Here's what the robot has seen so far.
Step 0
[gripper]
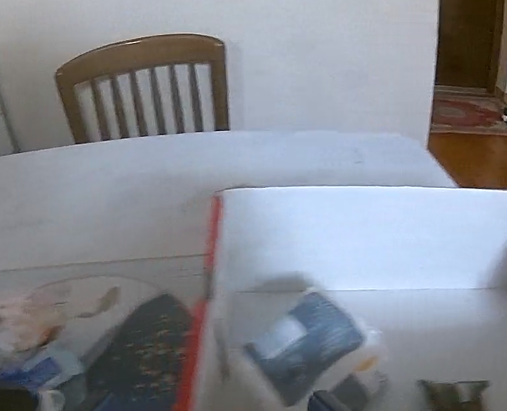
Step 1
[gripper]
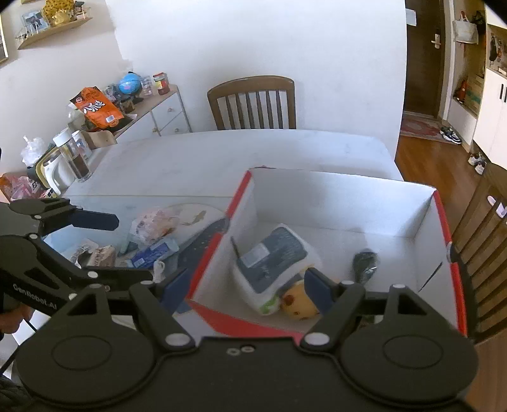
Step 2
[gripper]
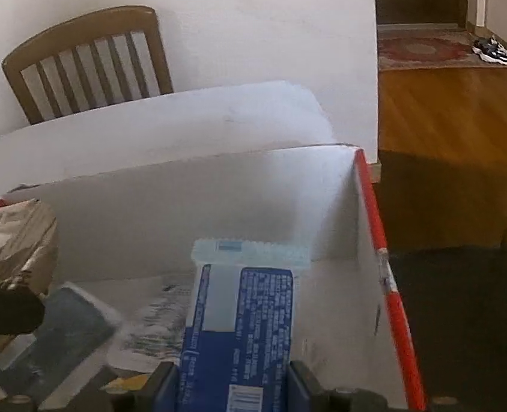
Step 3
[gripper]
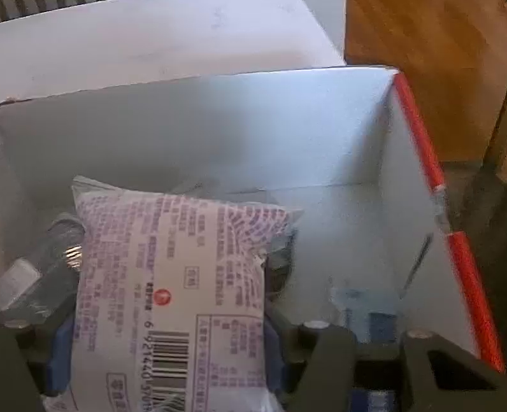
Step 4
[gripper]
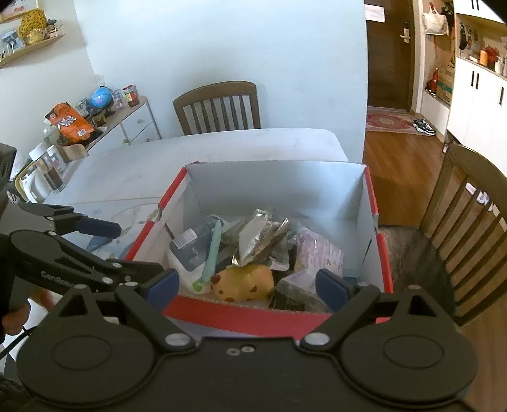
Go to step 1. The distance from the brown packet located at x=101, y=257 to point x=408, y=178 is 192.9 centimeters.
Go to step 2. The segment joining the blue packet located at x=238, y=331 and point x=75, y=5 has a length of 125.4 centimeters.
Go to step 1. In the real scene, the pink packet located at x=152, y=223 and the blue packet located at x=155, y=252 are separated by 5.2 centimeters, point to point.
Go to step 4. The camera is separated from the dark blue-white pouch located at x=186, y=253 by 29.7 centimeters.
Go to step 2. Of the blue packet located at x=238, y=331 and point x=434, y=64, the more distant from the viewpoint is point x=434, y=64.
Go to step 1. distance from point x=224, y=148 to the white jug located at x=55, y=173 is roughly 61.5 centimeters
